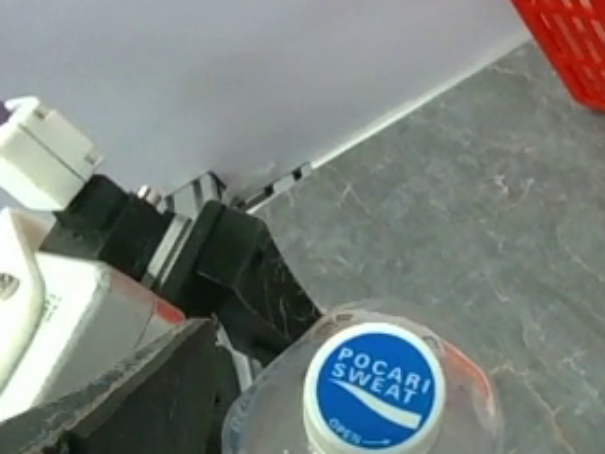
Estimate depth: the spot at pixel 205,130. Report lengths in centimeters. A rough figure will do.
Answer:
79 cm.
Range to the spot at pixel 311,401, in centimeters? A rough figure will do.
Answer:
18 cm.
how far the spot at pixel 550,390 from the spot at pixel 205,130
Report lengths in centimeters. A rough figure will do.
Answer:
42 cm.
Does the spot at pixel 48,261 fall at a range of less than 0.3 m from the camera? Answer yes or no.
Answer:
Yes.
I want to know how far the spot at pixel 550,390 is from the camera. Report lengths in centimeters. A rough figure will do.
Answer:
49 cm.
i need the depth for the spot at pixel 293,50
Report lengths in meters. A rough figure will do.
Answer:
0.75 m.
